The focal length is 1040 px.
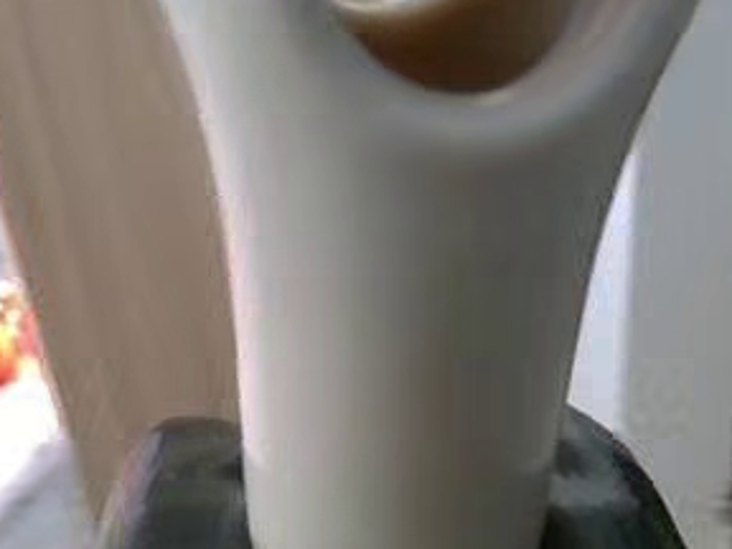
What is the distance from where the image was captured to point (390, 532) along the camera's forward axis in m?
0.062

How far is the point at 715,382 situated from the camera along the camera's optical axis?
95.0 centimetres

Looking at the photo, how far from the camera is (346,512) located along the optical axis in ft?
0.203

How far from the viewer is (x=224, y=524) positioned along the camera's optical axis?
6.9 centimetres

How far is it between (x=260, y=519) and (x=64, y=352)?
114.1 cm

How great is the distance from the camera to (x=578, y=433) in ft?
0.269

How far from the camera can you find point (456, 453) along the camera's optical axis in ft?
0.198

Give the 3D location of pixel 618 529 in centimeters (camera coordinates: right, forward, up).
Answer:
(1.7, 7.1, -1.7)

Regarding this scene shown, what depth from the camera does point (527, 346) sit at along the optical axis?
60 mm

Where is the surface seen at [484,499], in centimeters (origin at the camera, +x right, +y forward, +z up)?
(0.7, 6.3, -1.4)

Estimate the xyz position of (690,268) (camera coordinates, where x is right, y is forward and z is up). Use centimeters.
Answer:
(27.1, 90.0, 0.3)

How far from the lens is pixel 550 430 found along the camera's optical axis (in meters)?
0.065

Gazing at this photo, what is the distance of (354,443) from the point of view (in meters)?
0.060
